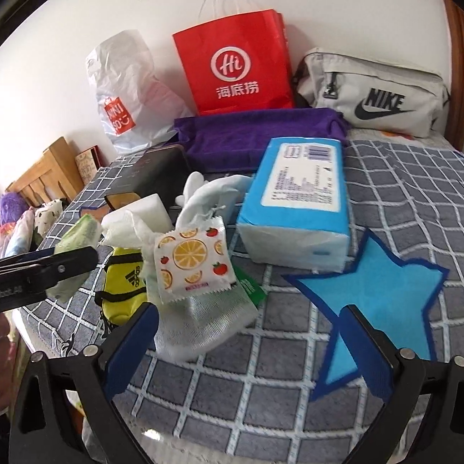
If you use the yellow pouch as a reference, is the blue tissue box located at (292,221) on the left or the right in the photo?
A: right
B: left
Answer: A
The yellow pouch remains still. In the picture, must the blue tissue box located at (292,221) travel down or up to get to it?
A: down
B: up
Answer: A
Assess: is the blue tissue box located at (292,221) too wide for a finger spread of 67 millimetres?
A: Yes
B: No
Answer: A
